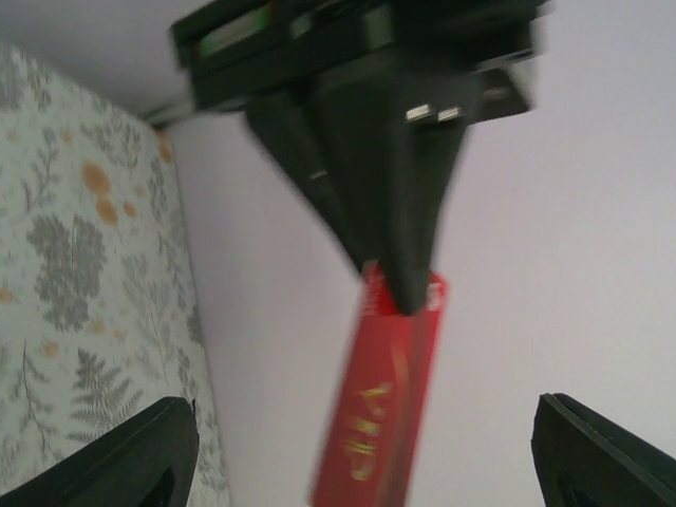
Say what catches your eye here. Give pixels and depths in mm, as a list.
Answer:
- card [389, 401]: 130 mm

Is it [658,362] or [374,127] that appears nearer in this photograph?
[374,127]

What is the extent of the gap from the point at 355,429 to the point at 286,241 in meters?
0.497

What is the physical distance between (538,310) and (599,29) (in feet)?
1.102

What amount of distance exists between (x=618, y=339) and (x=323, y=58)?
475mm

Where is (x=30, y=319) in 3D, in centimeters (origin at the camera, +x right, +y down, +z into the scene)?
(-27.3, 5.9, 41.2)

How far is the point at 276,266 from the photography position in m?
0.611

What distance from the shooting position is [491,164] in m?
0.531

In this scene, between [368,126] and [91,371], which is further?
[91,371]

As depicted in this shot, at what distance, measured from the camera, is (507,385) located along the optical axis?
0.485 meters

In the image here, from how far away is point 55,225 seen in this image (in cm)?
46.8

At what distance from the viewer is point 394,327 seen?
138 mm

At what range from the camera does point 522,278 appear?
498mm

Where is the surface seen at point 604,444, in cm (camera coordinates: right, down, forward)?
(4.2, 3.0, 6.8)

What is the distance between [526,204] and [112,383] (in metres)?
0.487

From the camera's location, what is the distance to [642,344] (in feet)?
1.464

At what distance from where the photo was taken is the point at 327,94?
0.369ft

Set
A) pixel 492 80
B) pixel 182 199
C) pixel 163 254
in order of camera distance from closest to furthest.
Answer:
pixel 492 80 → pixel 163 254 → pixel 182 199
